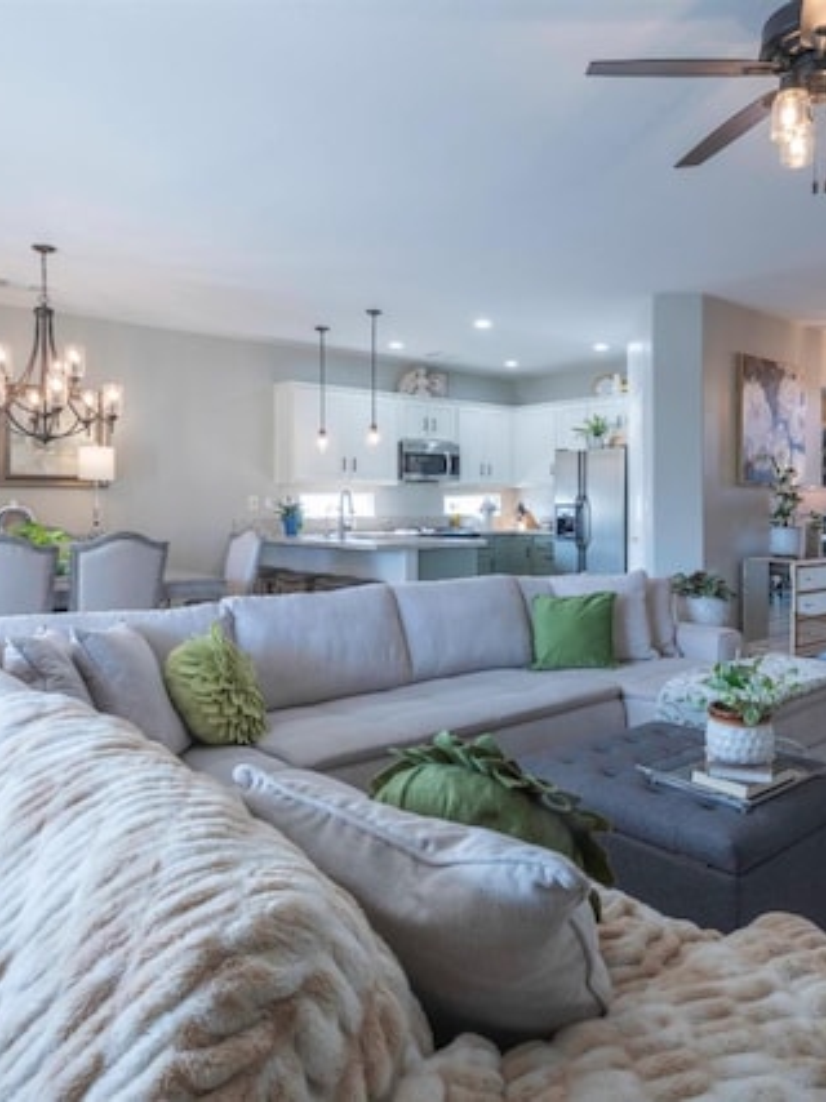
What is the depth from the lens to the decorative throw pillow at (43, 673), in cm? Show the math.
Edge pixels: (3, 662), (91, 692)
True size parallel to the image plane: about 26.0 cm
Size in pixels = sqrt((91 - 3)^2 + (692 - 662)^2) = 93 px
Focal length: about 830 px
Distance from the camera = focal length * true size / size in pixels = 830 * 26.0 / 93 = 232.0 cm
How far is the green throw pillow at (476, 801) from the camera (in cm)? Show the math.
Edge pixels: (370, 787), (614, 878)
True size parallel to the image plane: about 41.3 cm
Size in pixels = sqrt((614 - 370)^2 + (878 - 787)^2) = 260 px
Distance from the camera = focal length * true size / size in pixels = 830 * 41.3 / 260 = 131.8 cm
